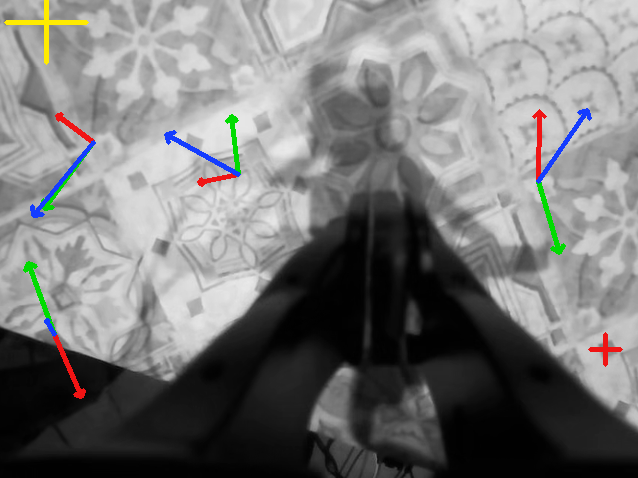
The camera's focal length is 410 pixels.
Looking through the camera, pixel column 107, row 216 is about 8.5 in away.
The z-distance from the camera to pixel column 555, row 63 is 6.9 in.
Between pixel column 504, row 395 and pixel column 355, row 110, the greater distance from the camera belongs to pixel column 355, row 110.
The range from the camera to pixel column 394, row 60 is 7.4 in.
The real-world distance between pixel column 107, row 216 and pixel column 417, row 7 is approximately 7.0 in.
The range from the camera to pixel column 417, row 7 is 7.2 in.
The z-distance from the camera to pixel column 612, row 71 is 6.8 in.
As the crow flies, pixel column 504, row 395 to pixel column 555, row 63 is 7.1 in.
